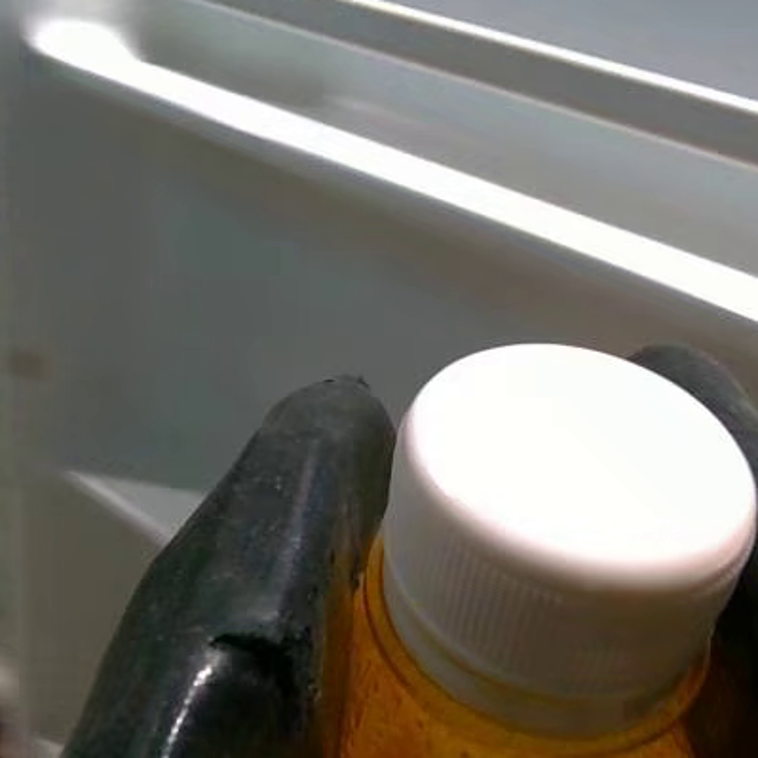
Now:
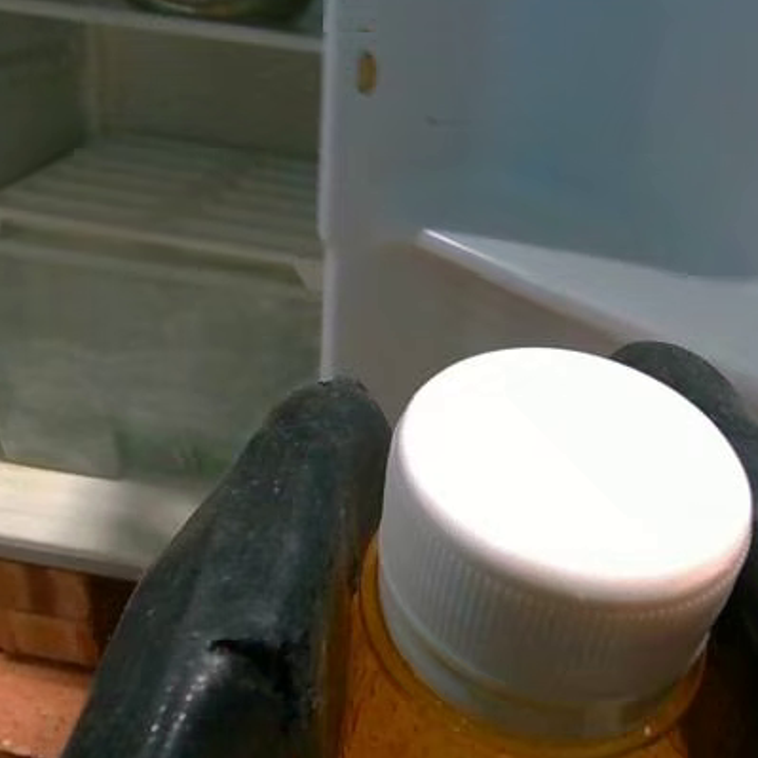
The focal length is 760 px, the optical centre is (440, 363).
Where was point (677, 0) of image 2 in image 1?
[264, 328]
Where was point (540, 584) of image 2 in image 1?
moved
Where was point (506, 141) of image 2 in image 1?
[164, 393]
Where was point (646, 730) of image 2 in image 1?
on the gripper
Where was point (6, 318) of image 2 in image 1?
out of view
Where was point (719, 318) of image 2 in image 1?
hidden
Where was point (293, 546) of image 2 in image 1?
on the gripper
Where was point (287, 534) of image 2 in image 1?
on the gripper
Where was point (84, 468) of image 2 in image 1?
out of view
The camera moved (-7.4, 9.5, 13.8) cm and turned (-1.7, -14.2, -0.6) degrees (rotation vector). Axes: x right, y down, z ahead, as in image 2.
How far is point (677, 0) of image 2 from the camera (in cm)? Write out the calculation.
In image 1: (264, 328)
Lens distortion: small
Without the rotation = (264, 328) rotated by (1.7, 14.2, 0.6) degrees = (456, 306)
Shift in y = 306 - 0 = 306 px
Pixels from centre = 306 - 363 = -57 px
Depth = (focal length * move down - pixels from centre * move ahead) / shift = (760 * 9.5 - (-57) * 13.8) / 306 = (7220 - (-786.6)) / 306 = 8006.6 / 306 = 26.2 cm
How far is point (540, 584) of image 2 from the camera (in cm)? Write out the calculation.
In image 1: it moved, so can't triangulate
Depth ≈ 5.4 cm
